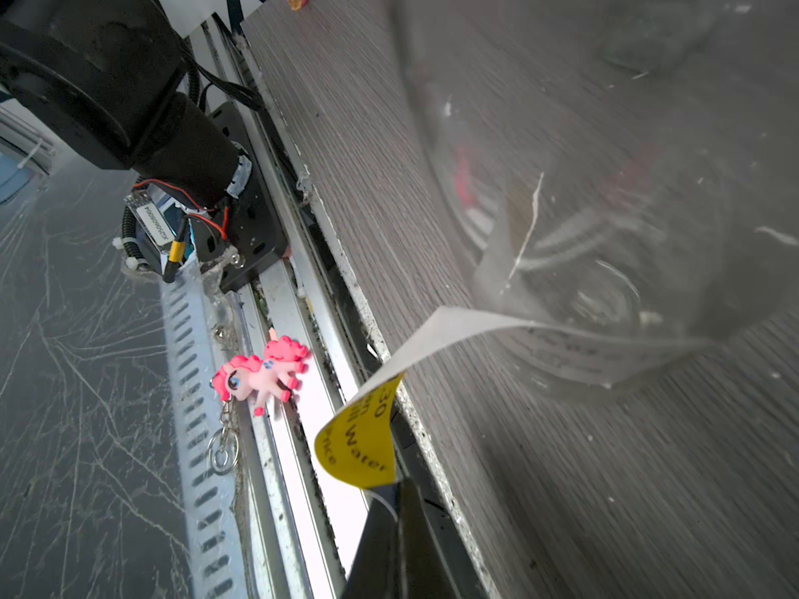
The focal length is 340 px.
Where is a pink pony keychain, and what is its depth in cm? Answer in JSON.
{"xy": [248, 375], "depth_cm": 19.5}
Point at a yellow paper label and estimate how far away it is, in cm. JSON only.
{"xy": [352, 444], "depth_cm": 9.7}
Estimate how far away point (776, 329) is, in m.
0.129
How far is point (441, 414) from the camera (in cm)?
16.4
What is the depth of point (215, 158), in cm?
23.9
